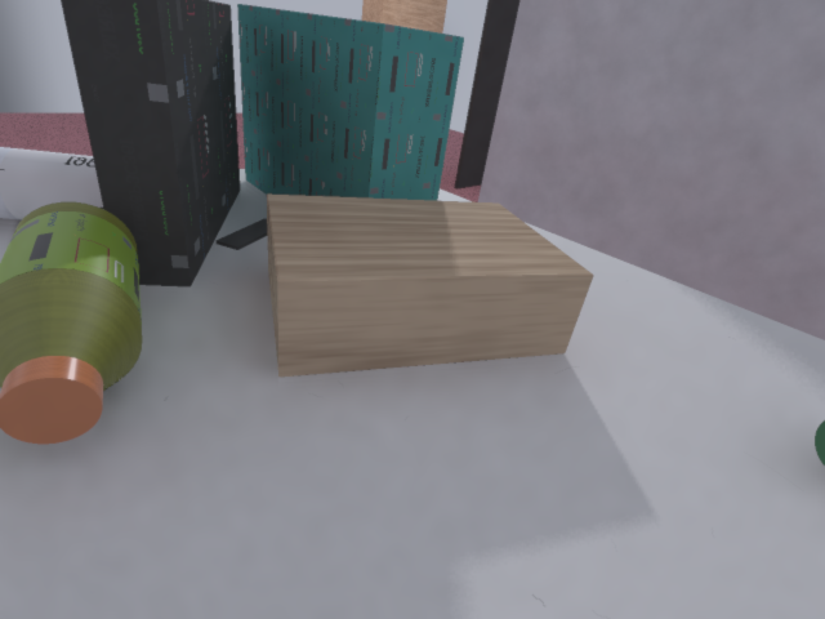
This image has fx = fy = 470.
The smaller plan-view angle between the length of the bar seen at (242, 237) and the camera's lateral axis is 70 deg.
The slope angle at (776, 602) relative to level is 0 deg.
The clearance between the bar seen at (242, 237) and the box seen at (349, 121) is 0.9 inches.
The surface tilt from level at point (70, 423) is 90 deg.
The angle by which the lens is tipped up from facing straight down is 60 deg.
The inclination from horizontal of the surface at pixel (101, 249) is 35 deg.
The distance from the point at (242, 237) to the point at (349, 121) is 4.9 inches.
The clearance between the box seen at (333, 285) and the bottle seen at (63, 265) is 2.3 inches.
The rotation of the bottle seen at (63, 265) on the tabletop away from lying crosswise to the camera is 63 deg.
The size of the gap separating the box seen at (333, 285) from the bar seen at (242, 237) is 1.6 inches.
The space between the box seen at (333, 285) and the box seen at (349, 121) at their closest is 0.4 inches.
